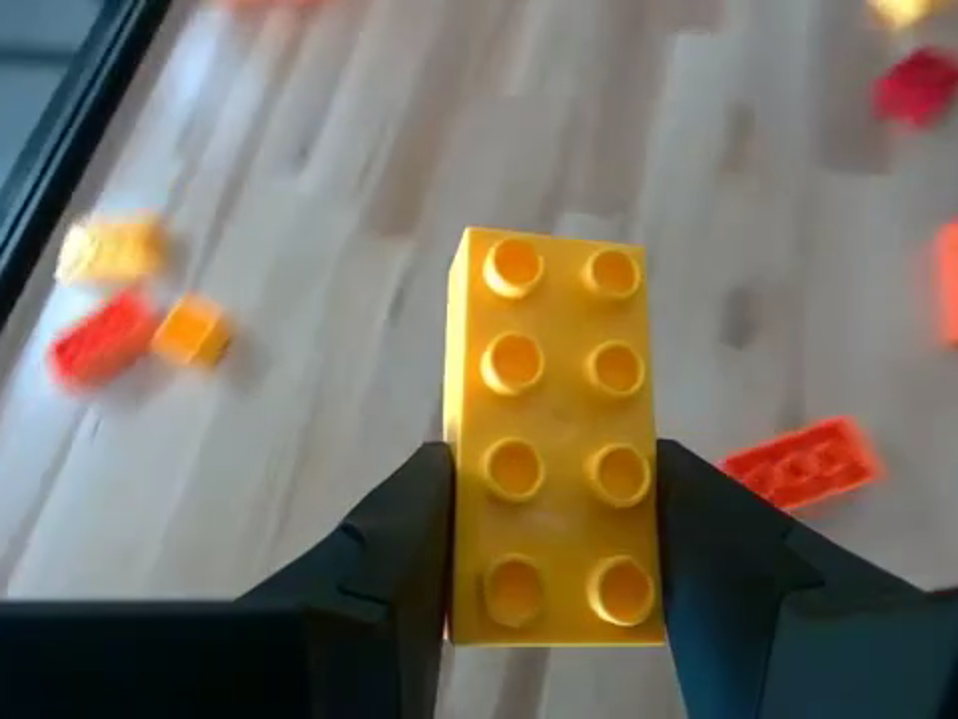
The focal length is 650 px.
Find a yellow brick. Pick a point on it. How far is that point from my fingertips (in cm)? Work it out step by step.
Where the fingertips would meet: pixel (551, 479), depth ~ 11.0 cm
Yellow brick: pixel (555, 440), depth ~ 9.6 cm
Ahead = object depth - fingertip depth = 9.6 - 11.0 = -1.4 cm
Right of the fingertips ~ -0.1 cm
Down from the fingertips ~ -0.8 cm
Total distance = sqrt(ahead**2 + right**2 + down**2) = sqrt((-1.4)**2 + (-0.1)**2 + (-0.8)**2) = 1.6 cm
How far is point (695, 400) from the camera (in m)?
0.332
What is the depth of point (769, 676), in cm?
6.4
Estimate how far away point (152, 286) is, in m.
0.429
